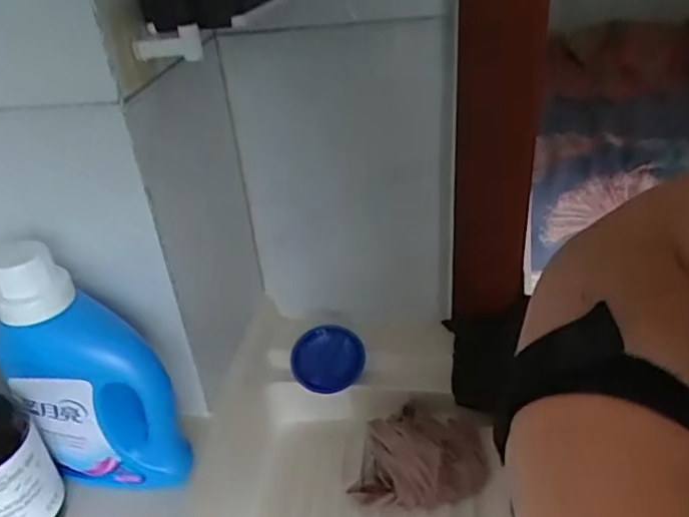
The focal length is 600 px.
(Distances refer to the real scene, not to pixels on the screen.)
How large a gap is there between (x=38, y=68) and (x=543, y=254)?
153.9cm

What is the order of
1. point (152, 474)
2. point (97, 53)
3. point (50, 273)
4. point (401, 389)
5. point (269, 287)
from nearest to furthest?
point (97, 53)
point (50, 273)
point (152, 474)
point (401, 389)
point (269, 287)

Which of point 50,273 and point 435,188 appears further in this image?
point 435,188

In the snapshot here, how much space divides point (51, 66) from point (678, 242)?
1.332ft

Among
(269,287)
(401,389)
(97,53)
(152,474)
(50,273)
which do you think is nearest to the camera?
(97,53)

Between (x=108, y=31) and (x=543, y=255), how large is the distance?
1539 mm

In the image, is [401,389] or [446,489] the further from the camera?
[401,389]

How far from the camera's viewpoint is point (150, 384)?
18.66 inches

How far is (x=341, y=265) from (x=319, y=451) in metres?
0.235

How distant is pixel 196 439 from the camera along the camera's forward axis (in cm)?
59.8

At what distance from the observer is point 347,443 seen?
716 millimetres

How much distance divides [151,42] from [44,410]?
303mm

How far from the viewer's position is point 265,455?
700 mm

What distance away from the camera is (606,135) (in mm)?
1745

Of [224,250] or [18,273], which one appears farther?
[224,250]

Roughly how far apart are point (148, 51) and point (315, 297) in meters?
0.426

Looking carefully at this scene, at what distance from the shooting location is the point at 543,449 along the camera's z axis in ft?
0.695

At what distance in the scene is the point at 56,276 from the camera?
446mm

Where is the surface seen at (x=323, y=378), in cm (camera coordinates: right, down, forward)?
(-2.4, 13.8, 69.4)

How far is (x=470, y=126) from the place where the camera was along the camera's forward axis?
28.29 inches

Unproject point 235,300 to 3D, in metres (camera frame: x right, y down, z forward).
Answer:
(-0.137, 0.052, 0.749)

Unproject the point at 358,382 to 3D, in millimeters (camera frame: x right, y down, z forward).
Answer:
(15, 142, 696)

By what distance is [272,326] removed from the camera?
2.512 feet
